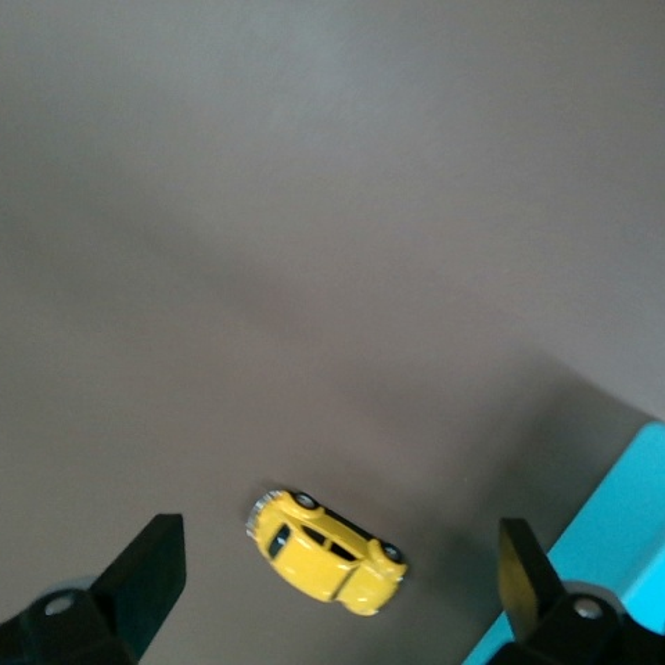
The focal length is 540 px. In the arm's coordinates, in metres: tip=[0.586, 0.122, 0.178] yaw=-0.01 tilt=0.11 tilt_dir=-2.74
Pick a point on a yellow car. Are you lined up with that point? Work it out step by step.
Yellow car: at (326, 549)
Going straight down, the gripper lands at: (390, 381)
Offset right in the image ≈ -0.039 m
Offset up in the image ≈ -0.103 m
Image right, in the arm's axes = (cos(yaw), sin(yaw)) = (cos(-0.01), sin(-0.01)) = (1.000, -0.010)
Image up, in the arm's axes = (-sin(yaw), cos(yaw)) = (0.010, 1.000)
Move = offset right * image right + offset up * image up = -0.039 * (1.000, -0.010) + (-0.103) * (0.010, 1.000) = (-0.040, -0.103) m
New position = tip + move = (0.586, 0.122) + (-0.040, -0.103) = (0.546, 0.019) m
Length of the move = sqrt((-0.040)^2 + (-0.103)^2) = 0.110 m
Lined up (within 0.02 m)? 0.110 >= 0.02, so no
